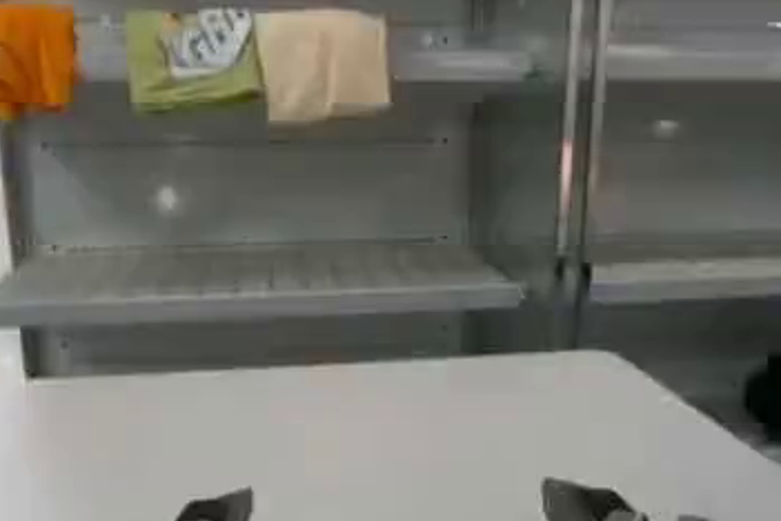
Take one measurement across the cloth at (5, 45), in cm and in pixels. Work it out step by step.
Real size ≈ 15.1 cm
Endpoints: (3, 3), (11, 116)
Size in the image = √((11 - 3)² + (116 - 3)²) = 113 px
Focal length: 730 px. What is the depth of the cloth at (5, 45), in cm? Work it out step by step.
Distance from the camera = focal length · real size / size in the image = 730 · 15.1 / 113 = 97.5 cm
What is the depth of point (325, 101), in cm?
108.4
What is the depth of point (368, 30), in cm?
107.5
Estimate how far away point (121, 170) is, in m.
1.42
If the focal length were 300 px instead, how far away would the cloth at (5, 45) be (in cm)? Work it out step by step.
Distance from the camera = focal length · real size / size in the image = 300 · 15.1 / 113 = 40.1 cm
